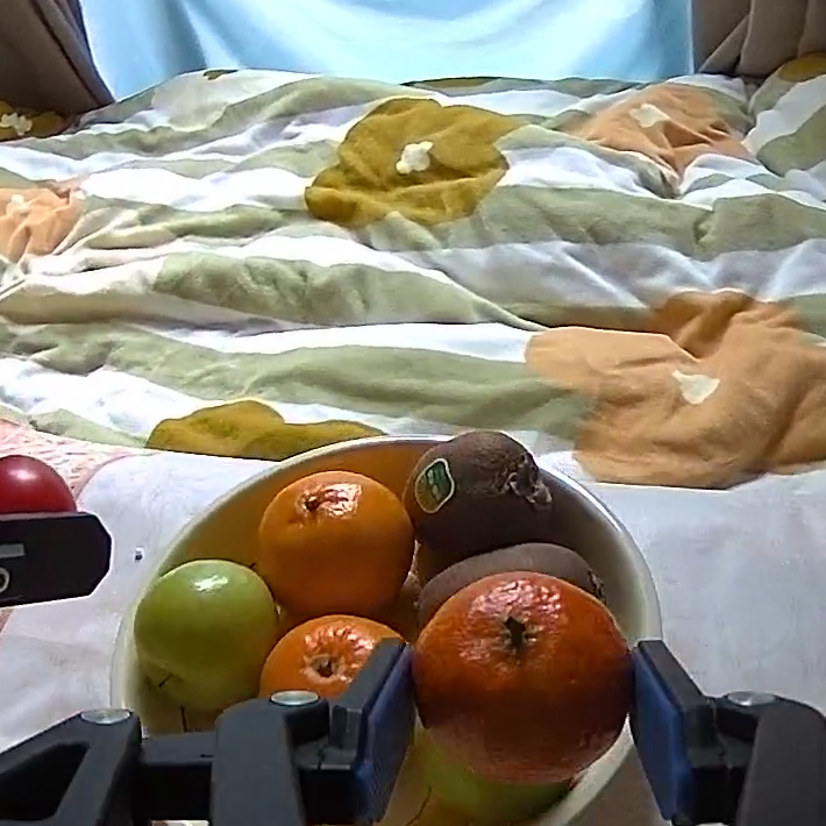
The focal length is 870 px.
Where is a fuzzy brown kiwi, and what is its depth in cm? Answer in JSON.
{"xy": [479, 492], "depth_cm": 31.5}
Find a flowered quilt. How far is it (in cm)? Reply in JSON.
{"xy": [803, 277], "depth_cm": 76.0}
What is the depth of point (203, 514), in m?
0.342
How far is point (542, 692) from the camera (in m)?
0.125
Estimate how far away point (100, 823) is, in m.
0.069
